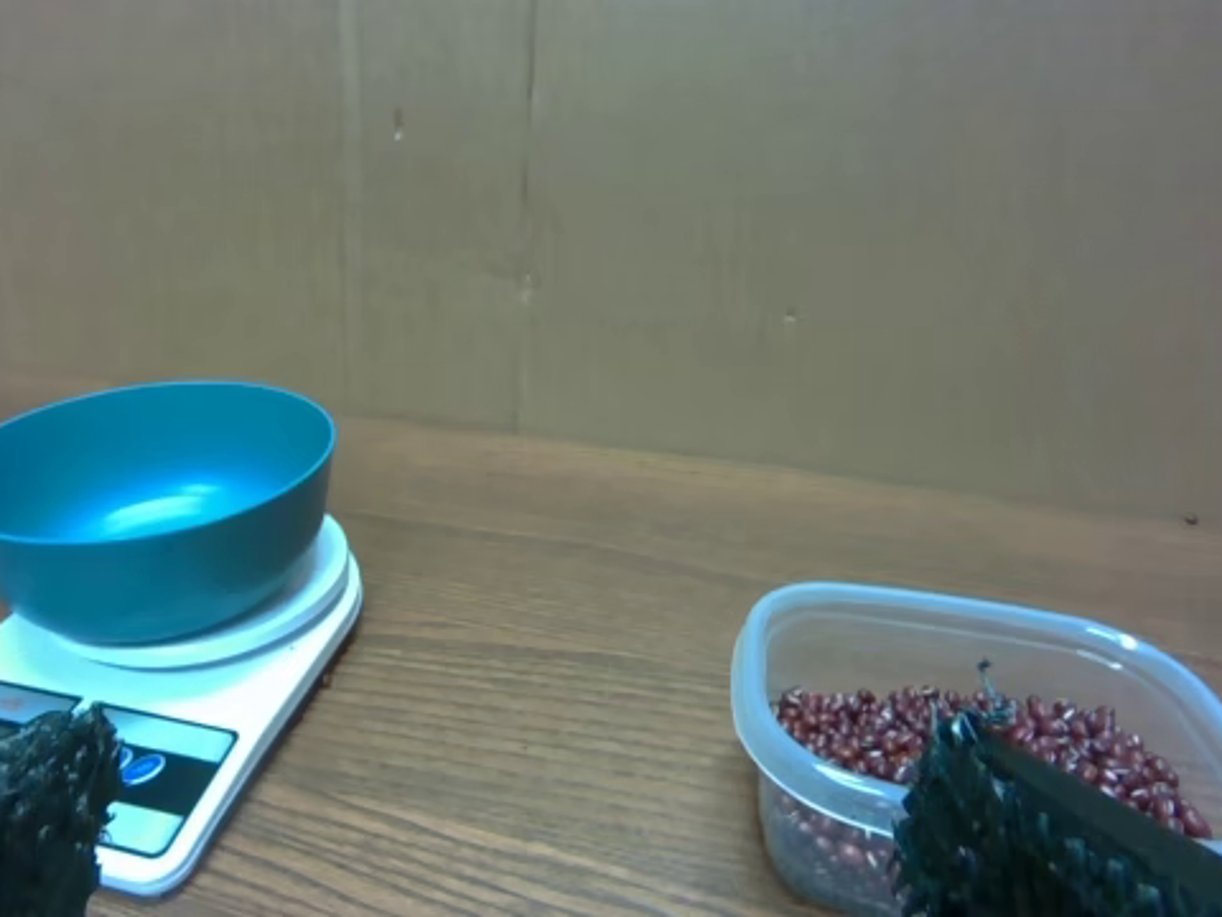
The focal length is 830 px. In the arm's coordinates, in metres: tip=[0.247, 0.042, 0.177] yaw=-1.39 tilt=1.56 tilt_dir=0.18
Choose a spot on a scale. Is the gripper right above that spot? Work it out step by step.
Scale: at (202, 699)
Spot straight below the gripper: below the picture
Offset right in the picture ≈ -0.126 m
Offset up in the picture ≈ 0.192 m
Picture right, in the arm's axes = (cos(yaw), sin(yaw)) = (cos(-1.39), sin(-1.39)) = (0.180, -0.984)
Picture up, in the arm's axes = (-sin(yaw), cos(yaw)) = (0.984, 0.180)
Move = offset right * picture right + offset up * picture up = -0.126 * (0.180, -0.984) + 0.192 * (0.984, 0.180) = (0.166, 0.159) m
New position = tip + move = (0.247, 0.042) + (0.166, 0.159) = (0.413, 0.201) m
Length of the move = sqrt(0.166^2 + 0.159^2) = 0.230 m
Lined up (within 0.02 m)? 0.230 >= 0.02, so no
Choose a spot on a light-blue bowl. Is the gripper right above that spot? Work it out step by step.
Light-blue bowl: at (128, 505)
Spot straight below the gripper: below the picture
Offset right in the picture ≈ -0.204 m
Offset up in the picture ≈ 0.309 m
Picture right, in the arm's axes = (cos(yaw), sin(yaw)) = (cos(-1.39), sin(-1.39)) = (0.180, -0.984)
Picture up, in the arm's axes = (-sin(yaw), cos(yaw)) = (0.984, 0.180)
Move = offset right * picture right + offset up * picture up = -0.204 * (0.180, -0.984) + 0.309 * (0.984, 0.180) = (0.267, 0.256) m
New position = tip + move = (0.247, 0.042) + (0.267, 0.256) = (0.514, 0.298) m
Length of the move = sqrt(0.267^2 + 0.256^2) = 0.370 m
Lined up (within 0.02 m)? 0.370 >= 0.02, so no
